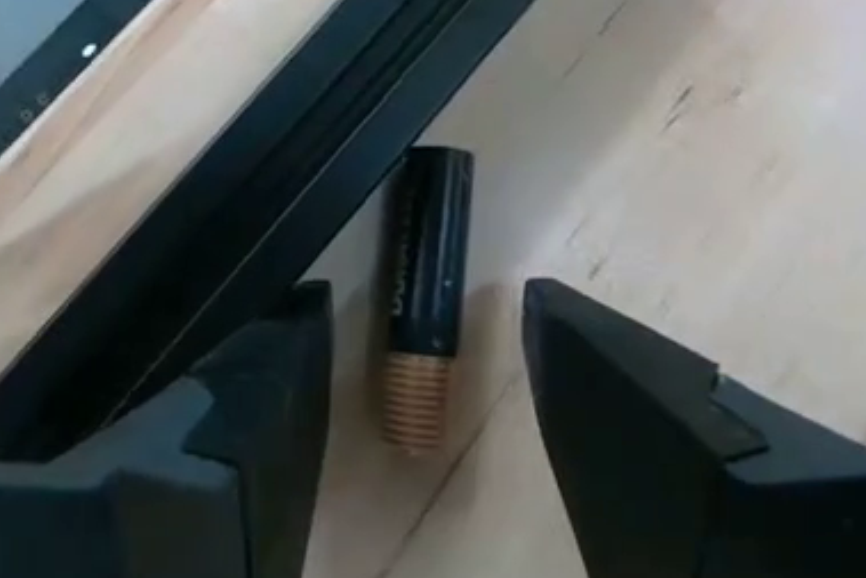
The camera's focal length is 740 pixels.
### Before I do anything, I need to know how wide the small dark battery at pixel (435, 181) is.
0.4 inches

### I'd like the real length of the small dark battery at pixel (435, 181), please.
1.7 inches

